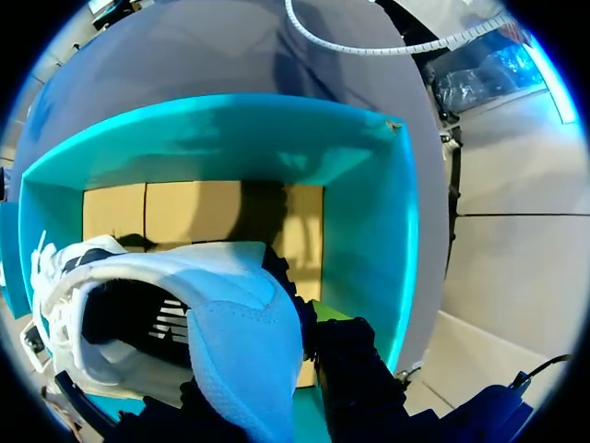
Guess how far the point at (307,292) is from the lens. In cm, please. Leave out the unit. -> 21.6
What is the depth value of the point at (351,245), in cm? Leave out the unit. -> 14.7
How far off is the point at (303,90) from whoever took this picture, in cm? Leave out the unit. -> 21.7
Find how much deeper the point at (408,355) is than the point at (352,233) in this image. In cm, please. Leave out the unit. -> 10.6
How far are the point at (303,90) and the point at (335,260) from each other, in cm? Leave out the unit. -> 21.9
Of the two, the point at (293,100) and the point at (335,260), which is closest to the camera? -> point at (293,100)
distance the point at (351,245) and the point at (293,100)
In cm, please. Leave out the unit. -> 11.1
